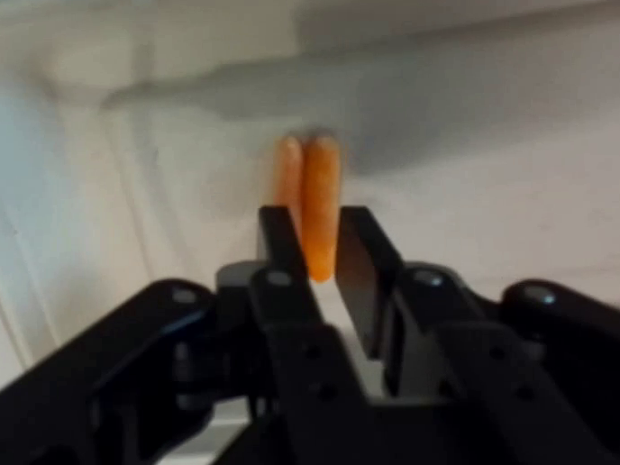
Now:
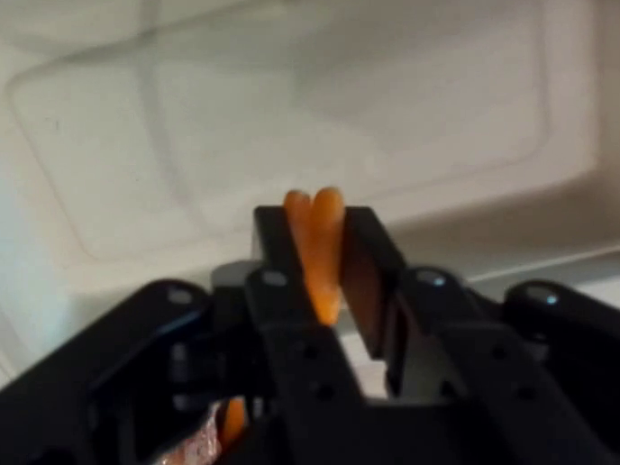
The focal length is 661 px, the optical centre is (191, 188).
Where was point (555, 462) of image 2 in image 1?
on the gripper
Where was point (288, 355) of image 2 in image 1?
on the gripper
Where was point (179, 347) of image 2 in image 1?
on the gripper
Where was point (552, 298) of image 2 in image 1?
on the gripper
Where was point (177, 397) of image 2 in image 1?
on the gripper
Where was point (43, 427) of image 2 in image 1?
on the gripper
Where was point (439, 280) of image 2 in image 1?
on the gripper
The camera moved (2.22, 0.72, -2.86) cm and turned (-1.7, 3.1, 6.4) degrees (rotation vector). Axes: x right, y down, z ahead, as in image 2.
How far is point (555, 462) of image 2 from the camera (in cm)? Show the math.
Match in image 1: it moves with the camera, so can't triangulate
Estimated depth ≈ 7.3 cm
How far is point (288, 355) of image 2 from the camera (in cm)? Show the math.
Match in image 1: it moves with the camera, so can't triangulate
Estimated depth ≈ 9.7 cm
